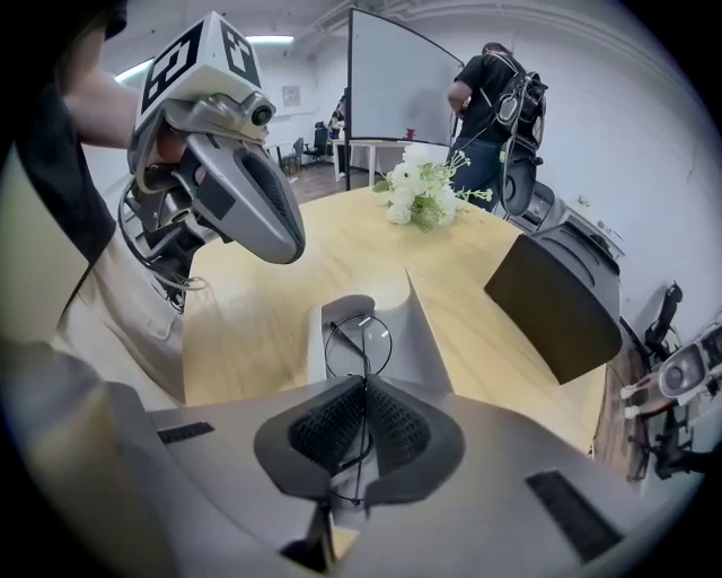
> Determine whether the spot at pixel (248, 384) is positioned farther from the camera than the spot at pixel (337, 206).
No
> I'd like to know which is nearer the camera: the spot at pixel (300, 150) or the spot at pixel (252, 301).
The spot at pixel (252, 301)
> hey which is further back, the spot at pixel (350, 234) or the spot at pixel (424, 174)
The spot at pixel (350, 234)
